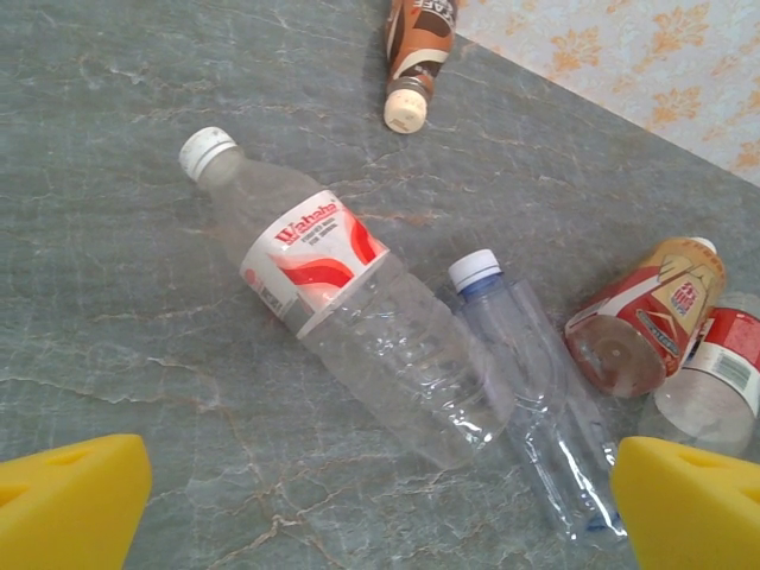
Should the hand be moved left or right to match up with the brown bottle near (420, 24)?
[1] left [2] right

2

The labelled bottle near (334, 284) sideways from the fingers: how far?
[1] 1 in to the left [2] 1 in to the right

1

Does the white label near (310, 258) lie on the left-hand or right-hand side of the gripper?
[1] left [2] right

1

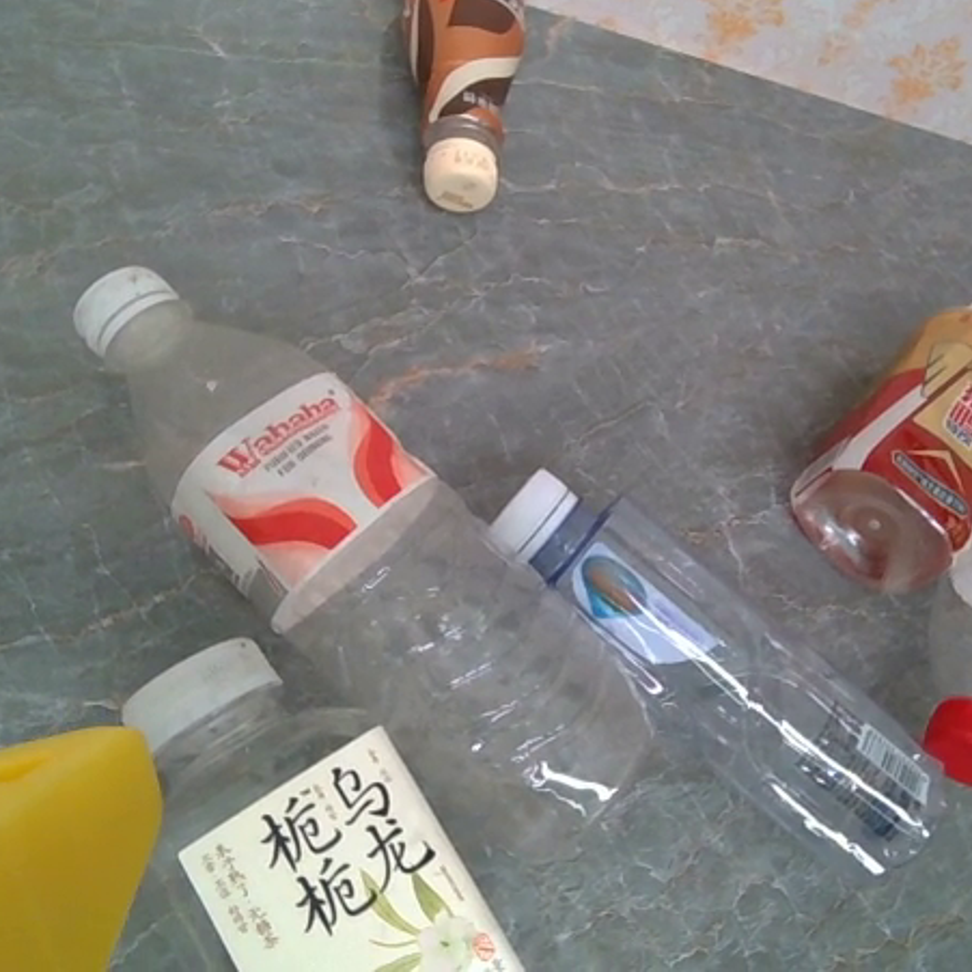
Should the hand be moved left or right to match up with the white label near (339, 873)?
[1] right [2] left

2

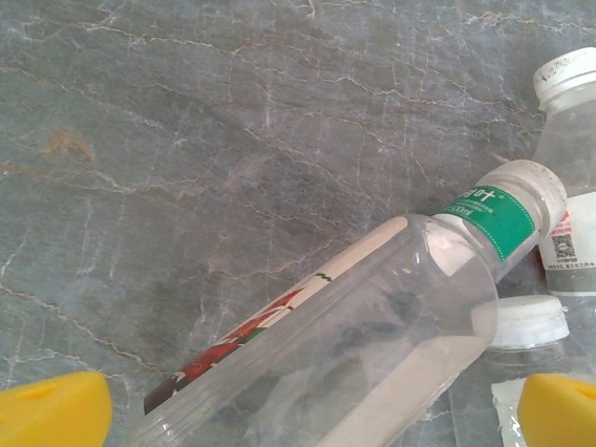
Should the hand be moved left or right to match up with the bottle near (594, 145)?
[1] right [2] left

1

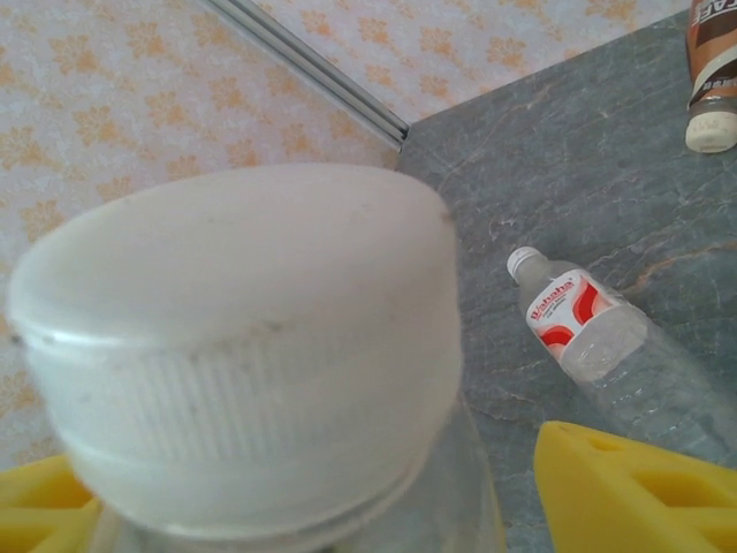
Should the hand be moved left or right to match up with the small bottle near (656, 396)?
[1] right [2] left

1

